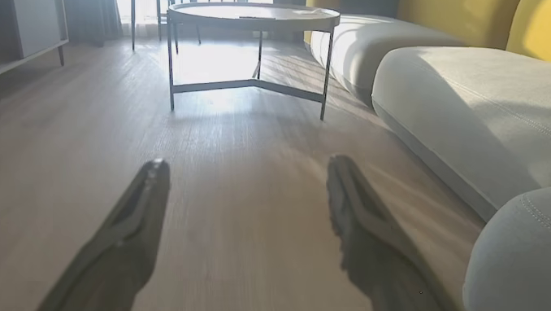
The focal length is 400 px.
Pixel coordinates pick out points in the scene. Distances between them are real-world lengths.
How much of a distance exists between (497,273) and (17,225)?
1092 mm

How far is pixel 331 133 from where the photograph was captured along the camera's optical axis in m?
1.673

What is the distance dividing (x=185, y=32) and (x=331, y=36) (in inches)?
79.80

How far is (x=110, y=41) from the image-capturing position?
3.352m

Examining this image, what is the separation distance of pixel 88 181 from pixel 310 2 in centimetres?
243.4

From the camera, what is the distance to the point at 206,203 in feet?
3.847

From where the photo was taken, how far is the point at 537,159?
899 millimetres

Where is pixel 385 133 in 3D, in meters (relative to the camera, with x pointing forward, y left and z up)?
(1.703, -0.464, 0.096)

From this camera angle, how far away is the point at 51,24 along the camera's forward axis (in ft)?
7.448

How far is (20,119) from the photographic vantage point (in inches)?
65.96

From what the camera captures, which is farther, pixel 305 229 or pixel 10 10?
pixel 10 10

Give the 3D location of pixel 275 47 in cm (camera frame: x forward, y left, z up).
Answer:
(319.2, 0.6, 88.9)

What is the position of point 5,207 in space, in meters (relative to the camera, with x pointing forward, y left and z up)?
(1.095, 0.764, -0.147)

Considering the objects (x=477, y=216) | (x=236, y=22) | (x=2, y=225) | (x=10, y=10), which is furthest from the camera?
(x=10, y=10)

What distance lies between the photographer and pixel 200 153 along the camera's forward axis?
146.5 centimetres

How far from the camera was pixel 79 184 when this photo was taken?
4.017ft

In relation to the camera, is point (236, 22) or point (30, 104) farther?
point (30, 104)

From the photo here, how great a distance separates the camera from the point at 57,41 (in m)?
2.352

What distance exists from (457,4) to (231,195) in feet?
5.710

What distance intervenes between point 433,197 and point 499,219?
25.01 inches

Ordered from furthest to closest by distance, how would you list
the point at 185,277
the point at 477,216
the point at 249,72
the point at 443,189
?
1. the point at 249,72
2. the point at 443,189
3. the point at 477,216
4. the point at 185,277

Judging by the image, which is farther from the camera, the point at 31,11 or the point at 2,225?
the point at 31,11

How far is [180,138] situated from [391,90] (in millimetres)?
879
